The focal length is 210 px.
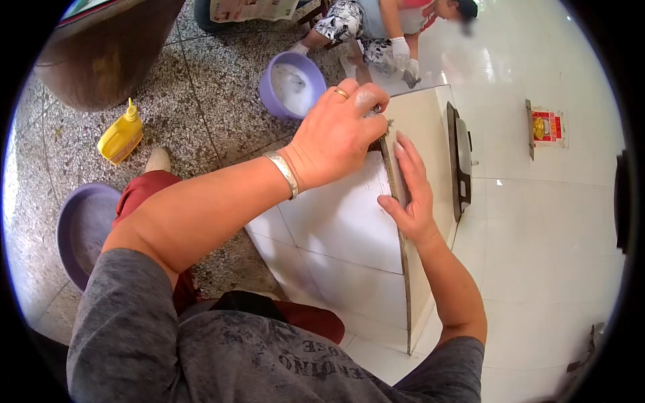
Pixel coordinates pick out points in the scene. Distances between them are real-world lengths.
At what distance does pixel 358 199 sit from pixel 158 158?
24.61 inches

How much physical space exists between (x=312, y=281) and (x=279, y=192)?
1.676 feet

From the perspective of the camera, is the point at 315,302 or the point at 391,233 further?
the point at 315,302

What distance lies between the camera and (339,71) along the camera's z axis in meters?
1.238

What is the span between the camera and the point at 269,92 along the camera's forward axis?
0.734 metres

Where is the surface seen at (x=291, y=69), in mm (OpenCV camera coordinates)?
(-124, -644, 846)

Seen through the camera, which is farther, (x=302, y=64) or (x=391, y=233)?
(x=302, y=64)

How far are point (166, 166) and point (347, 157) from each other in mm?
608

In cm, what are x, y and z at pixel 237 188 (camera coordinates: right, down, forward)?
(-8.0, -1.4, 19.6)

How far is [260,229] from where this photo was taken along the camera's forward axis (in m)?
0.693

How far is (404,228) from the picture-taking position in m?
0.283

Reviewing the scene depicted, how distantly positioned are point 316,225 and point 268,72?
642 millimetres

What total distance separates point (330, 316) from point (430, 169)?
22.82 inches

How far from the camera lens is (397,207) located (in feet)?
0.908

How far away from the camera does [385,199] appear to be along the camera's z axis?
0.273m

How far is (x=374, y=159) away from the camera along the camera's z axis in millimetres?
284

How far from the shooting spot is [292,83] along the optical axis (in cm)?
87.8

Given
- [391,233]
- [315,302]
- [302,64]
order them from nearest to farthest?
[391,233] → [315,302] → [302,64]

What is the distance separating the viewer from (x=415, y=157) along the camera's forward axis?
278 millimetres

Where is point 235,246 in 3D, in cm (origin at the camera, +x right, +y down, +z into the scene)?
(-33.0, 17.7, 77.3)

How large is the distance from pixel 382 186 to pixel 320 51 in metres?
1.236

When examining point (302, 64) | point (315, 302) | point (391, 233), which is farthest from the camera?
point (302, 64)
